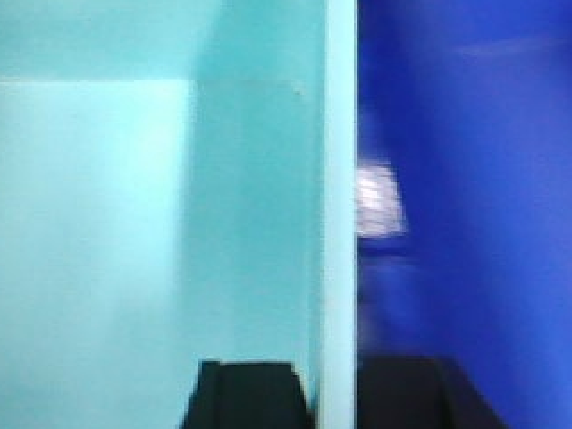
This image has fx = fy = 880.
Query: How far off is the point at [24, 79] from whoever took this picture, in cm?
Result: 24.3 centimeters
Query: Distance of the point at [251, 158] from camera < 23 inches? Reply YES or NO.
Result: YES
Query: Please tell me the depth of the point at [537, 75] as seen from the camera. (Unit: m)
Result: 0.555 meters
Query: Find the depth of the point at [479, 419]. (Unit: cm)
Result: 10.0 centimeters
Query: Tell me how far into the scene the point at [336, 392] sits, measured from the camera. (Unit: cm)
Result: 10.8 centimeters
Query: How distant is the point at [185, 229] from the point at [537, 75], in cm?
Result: 38.4 centimeters
